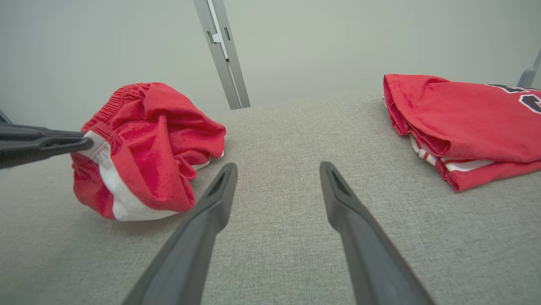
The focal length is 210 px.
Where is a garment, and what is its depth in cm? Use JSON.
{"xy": [148, 148], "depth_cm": 22.2}
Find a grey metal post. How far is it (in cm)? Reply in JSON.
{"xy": [218, 52], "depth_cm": 66.3}
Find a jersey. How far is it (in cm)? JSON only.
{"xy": [465, 123], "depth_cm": 22.5}
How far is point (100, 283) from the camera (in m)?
0.183
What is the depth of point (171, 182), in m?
0.199
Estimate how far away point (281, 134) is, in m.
0.313
